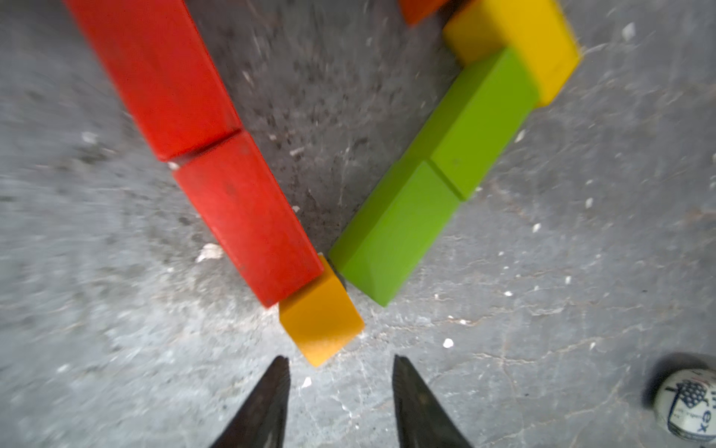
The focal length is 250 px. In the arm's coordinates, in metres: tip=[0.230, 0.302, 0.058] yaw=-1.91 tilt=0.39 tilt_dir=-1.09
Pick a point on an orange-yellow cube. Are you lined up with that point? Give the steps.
Orange-yellow cube: pixel (321, 314)
Where the gripper would land: (338, 338)
Error right in the image ~ -0.007 m
Error up in the image ~ 0.012 m
Image right, in the arm's axes = (cos(yaw), sin(yaw)) = (cos(-1.91), sin(-1.91)) = (-0.333, -0.943)
Image up, in the arm's axes = (-sin(yaw), cos(yaw)) = (0.943, -0.333)
Move = error right * image right + error up * image up = -0.007 * (-0.333, -0.943) + 0.012 * (0.943, -0.333) = (0.014, 0.003) m
Goal = tip + move = (0.230, 0.302) + (0.014, 0.003) = (0.244, 0.305) m
Distance to move = sqrt(0.014**2 + 0.003**2) = 0.014 m
Lined up (within 0.02 m)? 0.014 < 0.02, so yes
